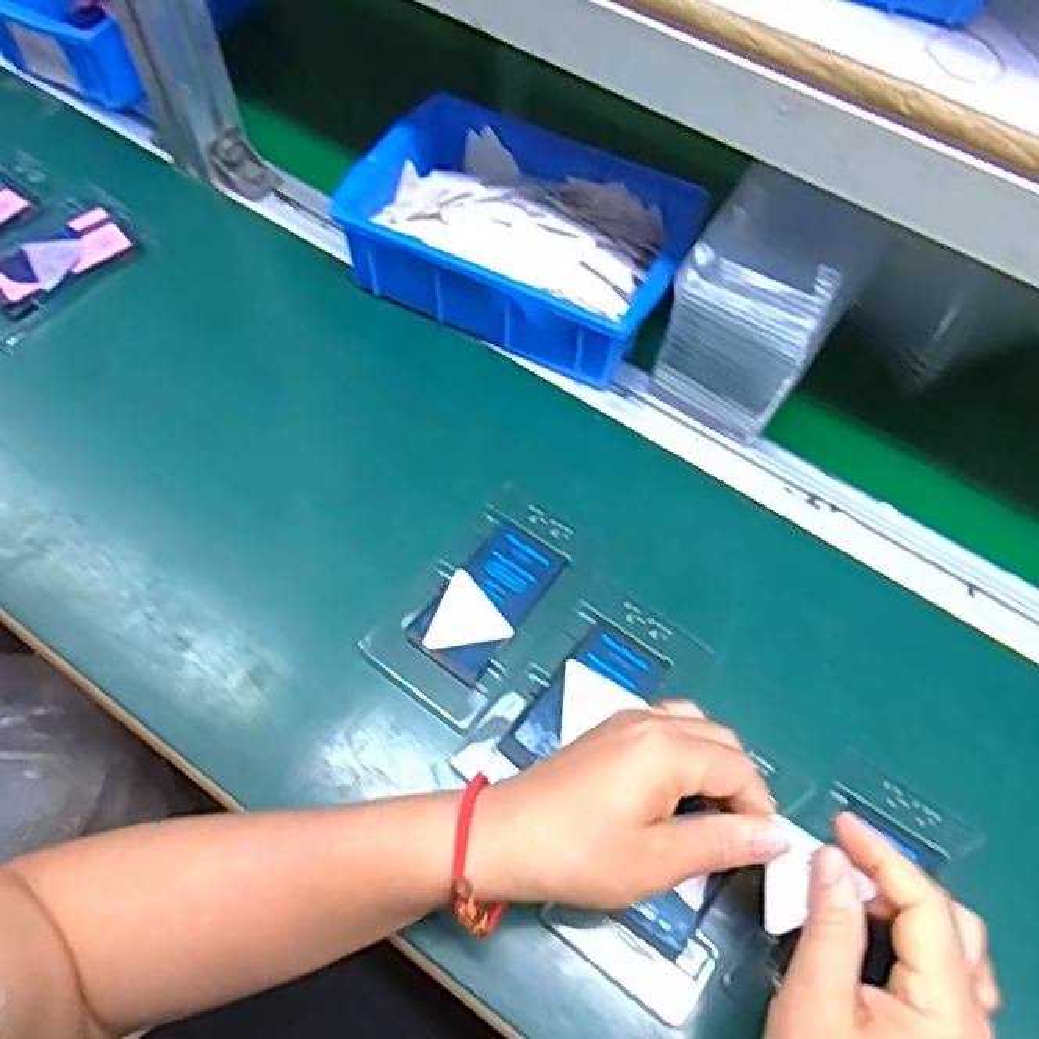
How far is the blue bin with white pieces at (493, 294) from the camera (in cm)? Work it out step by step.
Opposite edges: (354, 163), (665, 295)
Real span: about 21.6 cm
Span in the image = sqrt((665 - 354)^2 + (295 - 163)^2) = 338 px
Focal length: about 890 px
Depth = focal length * real span / span in the image = 890 * 21.6 / 338 = 56.9 cm
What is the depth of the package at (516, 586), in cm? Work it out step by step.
Opposite edges: (559, 516), (407, 693)
Real span: about 12.5 cm
Span in the image = sqrt((559 - 407)^2 + (693 - 516)^2) = 233 px
Depth = focal length * real span / span in the image = 890 * 12.5 / 233 = 47.7 cm
